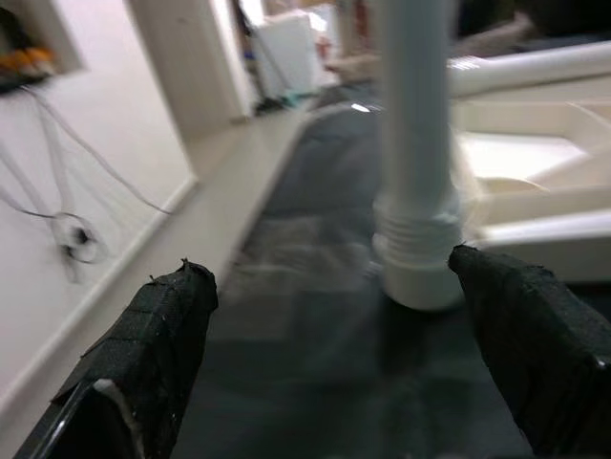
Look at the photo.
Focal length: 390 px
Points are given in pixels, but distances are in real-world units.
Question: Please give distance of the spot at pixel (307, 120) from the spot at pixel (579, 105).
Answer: approximately 40.8 cm

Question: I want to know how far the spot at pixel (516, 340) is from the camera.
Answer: approximately 7.5 cm

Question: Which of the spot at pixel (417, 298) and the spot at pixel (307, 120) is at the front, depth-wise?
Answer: the spot at pixel (417, 298)

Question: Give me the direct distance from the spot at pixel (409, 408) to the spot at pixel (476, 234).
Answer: approximately 10.9 cm

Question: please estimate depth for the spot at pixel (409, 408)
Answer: approximately 19.3 cm

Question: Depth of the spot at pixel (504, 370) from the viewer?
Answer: approximately 8.2 cm

